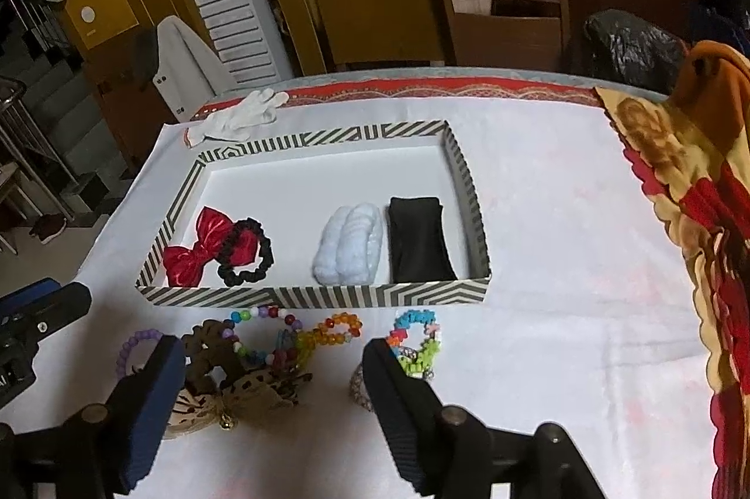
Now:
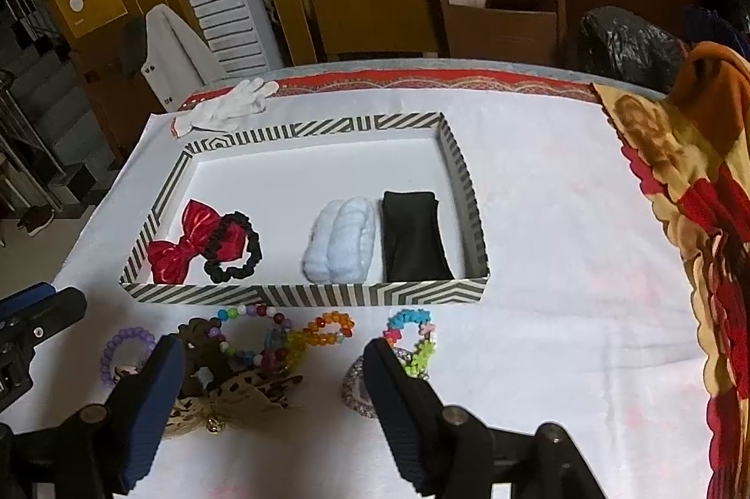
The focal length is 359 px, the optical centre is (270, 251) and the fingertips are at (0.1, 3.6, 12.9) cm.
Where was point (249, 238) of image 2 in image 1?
[261, 244]
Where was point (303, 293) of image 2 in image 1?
[313, 295]
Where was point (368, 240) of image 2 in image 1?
[375, 245]
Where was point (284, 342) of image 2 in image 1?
[295, 342]
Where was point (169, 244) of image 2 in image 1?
[184, 250]
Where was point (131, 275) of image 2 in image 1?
[146, 279]
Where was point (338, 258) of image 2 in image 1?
[346, 261]
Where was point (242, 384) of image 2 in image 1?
[254, 382]
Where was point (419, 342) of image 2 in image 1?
[424, 341]
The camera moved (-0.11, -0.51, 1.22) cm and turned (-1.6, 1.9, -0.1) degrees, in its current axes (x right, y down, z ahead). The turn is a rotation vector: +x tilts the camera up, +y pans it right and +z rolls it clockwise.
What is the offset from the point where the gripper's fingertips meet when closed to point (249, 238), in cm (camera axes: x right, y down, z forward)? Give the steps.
Match in image 1: (261, 244)
Lens distortion: small
Without the rotation = (261, 244) rotated by (1.6, -1.9, 0.1) degrees = (249, 234)
Parallax in y = 234 - 238 = -4 px, too small to triangulate
Estimated depth ~ 35.0 cm
Right of the camera = (x - centre x) * depth / focal length = (249 - 270) * 35.0 / 359 = -2.0 cm
Down from the camera = (y - centre y) * depth / focal length = (238 - 251) * 35.0 / 359 = -1.3 cm
Offset = (right, down, depth) - fingertips = (-2.0, -1.3, 35.0) - (0.1, 3.6, 12.9) = (-2.1, -4.9, 22.1) cm
If I closed now, would that point be between the fingertips? no
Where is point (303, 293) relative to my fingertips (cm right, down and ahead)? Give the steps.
Match in image 1: (313, 295)
Lens distortion: small
Without the rotation = (313, 295) rotated by (1.6, -1.9, 0.1) degrees = (301, 285)
Parallax in y = 285 - 293 = -8 px, too small to triangulate
Estimated depth ~ 27.6 cm
Right of the camera = (x - centre x) * depth / focal length = (303 - 270) * 27.6 / 359 = 2.5 cm
Down from the camera = (y - centre y) * depth / focal length = (293 - 251) * 27.6 / 359 = 3.2 cm
Offset = (right, down, depth) - fingertips = (2.5, 3.2, 27.6) - (0.1, 3.6, 12.9) = (2.4, -0.4, 14.7) cm
If I closed now, would that point be between the fingertips? no
